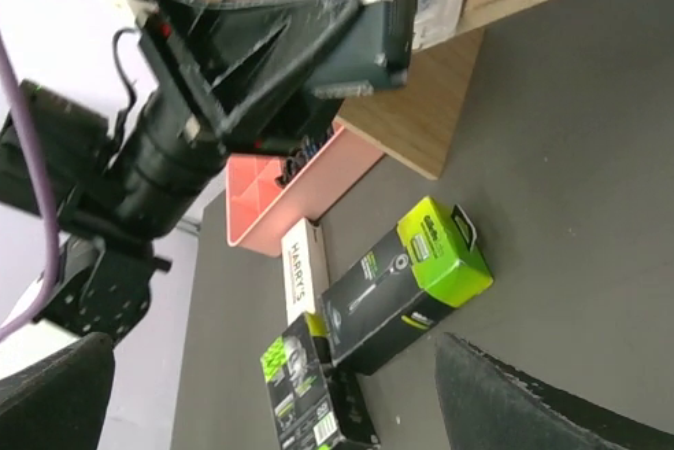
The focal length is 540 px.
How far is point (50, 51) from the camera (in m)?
0.88
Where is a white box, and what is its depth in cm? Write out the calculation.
Pixel: (306, 273)
Opposite edges: (284, 271), (327, 268)
Span in the image = sqrt((327 - 284)^2 + (271 - 268)^2) = 43 px
Real span: about 6.3 cm
Depth = focal length * real span / span in the image = 540 * 6.3 / 43 = 79.1 cm
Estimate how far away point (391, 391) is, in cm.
57.2
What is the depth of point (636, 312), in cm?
39.7
